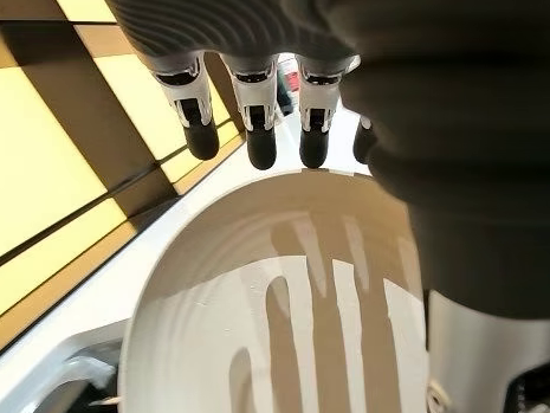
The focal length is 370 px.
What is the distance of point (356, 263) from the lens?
0.206m

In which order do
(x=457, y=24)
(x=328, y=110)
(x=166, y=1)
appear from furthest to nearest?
(x=328, y=110)
(x=166, y=1)
(x=457, y=24)

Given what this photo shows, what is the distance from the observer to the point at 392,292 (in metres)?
0.199

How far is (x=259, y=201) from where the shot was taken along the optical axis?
207 millimetres

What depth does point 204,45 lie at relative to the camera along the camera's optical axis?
9.6 cm

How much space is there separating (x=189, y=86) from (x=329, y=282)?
0.412 ft

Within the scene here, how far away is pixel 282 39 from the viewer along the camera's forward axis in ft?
0.294

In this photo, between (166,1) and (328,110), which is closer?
(166,1)

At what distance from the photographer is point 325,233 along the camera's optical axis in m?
0.209

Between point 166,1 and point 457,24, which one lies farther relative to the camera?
point 166,1

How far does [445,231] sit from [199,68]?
110 mm

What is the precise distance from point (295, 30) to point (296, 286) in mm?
152

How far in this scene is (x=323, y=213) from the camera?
207 mm

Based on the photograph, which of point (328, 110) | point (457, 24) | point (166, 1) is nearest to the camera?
point (457, 24)

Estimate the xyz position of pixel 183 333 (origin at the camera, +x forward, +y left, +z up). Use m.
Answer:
(0.191, 0.048, -0.067)

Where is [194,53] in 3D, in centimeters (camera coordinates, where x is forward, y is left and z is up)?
(11.2, 2.3, 4.4)

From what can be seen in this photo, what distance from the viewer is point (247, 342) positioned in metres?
0.200

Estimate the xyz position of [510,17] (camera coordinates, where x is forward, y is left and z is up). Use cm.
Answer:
(4.5, -2.7, 2.2)

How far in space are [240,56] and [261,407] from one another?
0.170m

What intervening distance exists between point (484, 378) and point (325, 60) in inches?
3.54

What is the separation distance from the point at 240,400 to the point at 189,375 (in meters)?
0.030

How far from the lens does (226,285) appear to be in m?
0.208

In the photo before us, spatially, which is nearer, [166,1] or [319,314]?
[166,1]
